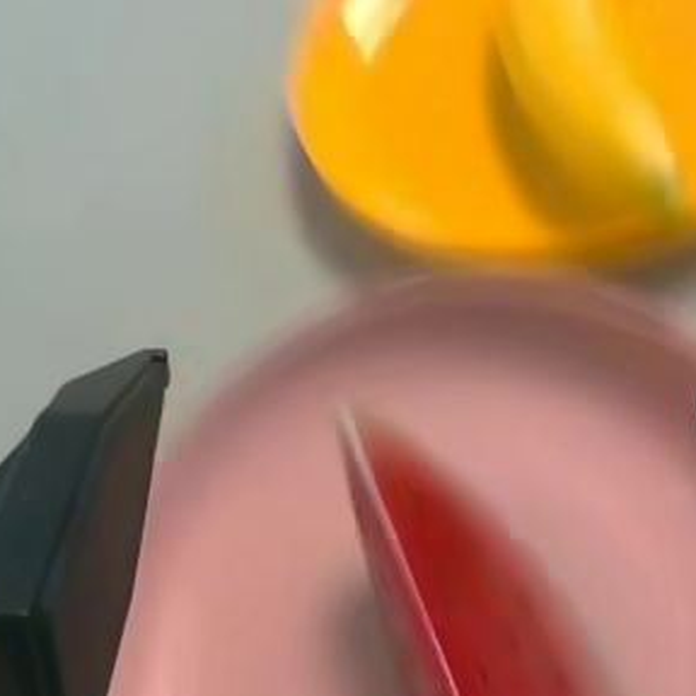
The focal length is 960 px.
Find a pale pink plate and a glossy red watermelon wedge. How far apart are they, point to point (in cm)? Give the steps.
Pale pink plate: at (552, 392), depth ≈ 27.5 cm
Glossy red watermelon wedge: at (491, 670), depth ≈ 21.8 cm
Gap across the image ≈ 6.6 cm
Depth gap = 27.5 − 21.8 = 5.7 cm
Distance = √(gap across the image² + depth gap²) = √(6.6² + 5.7²) = 8.7 cm
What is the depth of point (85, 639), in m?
0.090
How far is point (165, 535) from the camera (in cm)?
29.8
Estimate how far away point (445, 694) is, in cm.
21.3
